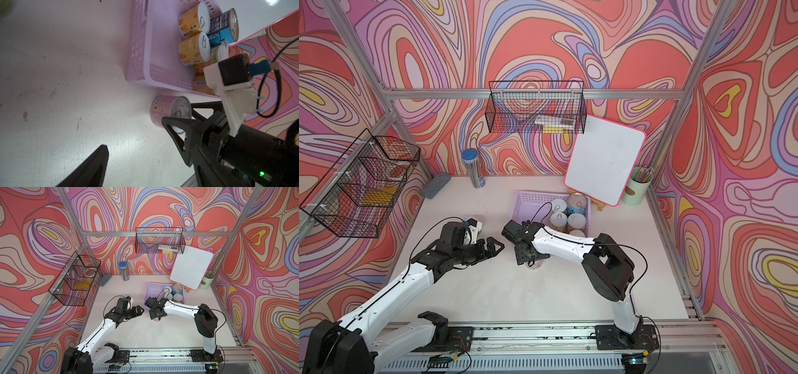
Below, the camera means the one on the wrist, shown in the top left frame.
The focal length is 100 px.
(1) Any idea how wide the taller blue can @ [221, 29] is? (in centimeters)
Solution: 9 cm
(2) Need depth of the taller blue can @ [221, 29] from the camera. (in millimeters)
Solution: 292 mm
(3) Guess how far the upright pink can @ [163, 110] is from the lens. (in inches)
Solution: 8 in
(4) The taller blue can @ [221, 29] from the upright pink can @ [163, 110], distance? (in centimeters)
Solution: 27 cm
